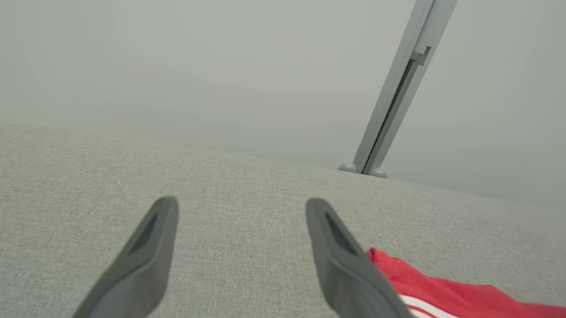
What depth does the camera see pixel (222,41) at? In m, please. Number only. 0.65
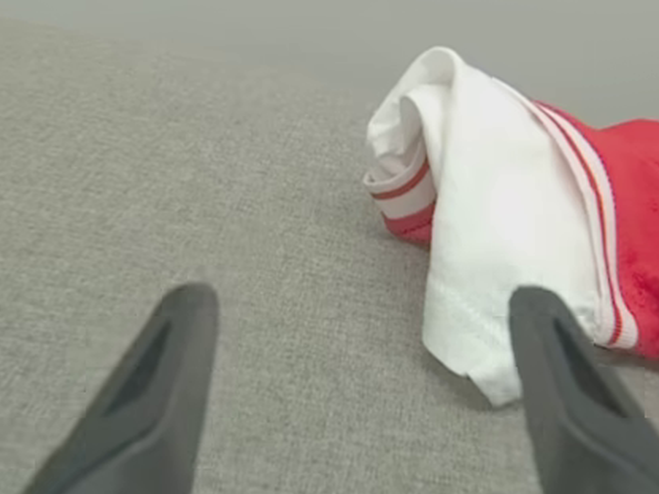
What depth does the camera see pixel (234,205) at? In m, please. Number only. 0.29
